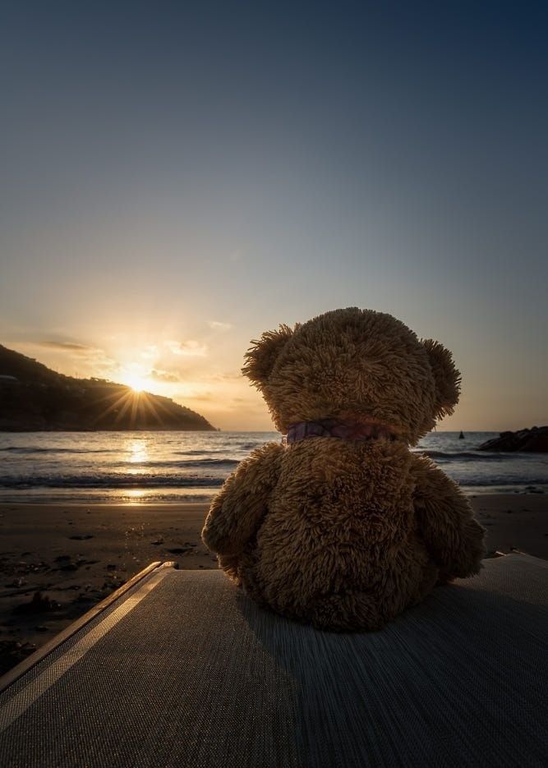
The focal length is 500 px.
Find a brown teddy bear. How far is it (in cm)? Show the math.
Position in the image: (345, 477)
Edge pixels: (333, 627), (360, 310)
Apparent size = √((360 − 333)² + (627 − 310)²) = 318 px
Physical size ≈ 34.0 cm
Distance from the camera = focal length × physical size ÷ apparent size = 500 × 34.0 ÷ 318 = 53.5 cm
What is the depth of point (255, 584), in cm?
53.3
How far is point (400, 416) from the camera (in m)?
0.543
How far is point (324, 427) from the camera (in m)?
0.542
